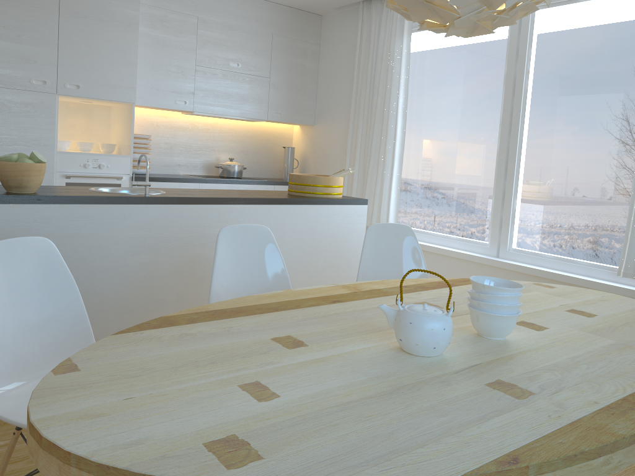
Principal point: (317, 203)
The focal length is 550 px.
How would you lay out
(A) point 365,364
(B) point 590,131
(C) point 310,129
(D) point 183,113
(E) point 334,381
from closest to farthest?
(E) point 334,381, (A) point 365,364, (B) point 590,131, (D) point 183,113, (C) point 310,129

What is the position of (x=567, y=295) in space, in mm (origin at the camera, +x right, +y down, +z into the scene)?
(997, 367, 2192)

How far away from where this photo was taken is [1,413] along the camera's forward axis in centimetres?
144

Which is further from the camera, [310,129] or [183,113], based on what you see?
[310,129]

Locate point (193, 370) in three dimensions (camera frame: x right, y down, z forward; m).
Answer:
(-0.27, 0.36, 1.19)

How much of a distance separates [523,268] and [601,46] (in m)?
1.58

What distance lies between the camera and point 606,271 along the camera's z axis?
11.6 feet

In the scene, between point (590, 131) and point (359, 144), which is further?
point (359, 144)

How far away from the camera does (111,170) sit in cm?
445

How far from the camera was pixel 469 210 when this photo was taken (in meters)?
4.42

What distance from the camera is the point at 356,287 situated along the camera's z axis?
6.79 ft

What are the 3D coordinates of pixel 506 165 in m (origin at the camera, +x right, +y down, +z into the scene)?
(1.42, -0.29, 4.14)

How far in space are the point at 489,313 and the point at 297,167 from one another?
4.71m

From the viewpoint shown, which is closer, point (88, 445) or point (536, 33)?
point (88, 445)

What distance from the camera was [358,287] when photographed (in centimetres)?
207

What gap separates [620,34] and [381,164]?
210cm

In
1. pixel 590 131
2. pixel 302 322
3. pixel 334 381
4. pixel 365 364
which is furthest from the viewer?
pixel 590 131

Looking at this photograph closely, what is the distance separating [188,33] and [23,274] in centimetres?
368

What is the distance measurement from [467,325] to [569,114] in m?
2.64

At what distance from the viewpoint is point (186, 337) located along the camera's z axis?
4.58ft

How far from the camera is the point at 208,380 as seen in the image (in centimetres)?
114

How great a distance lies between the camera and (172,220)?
288cm

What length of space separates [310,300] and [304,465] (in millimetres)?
994
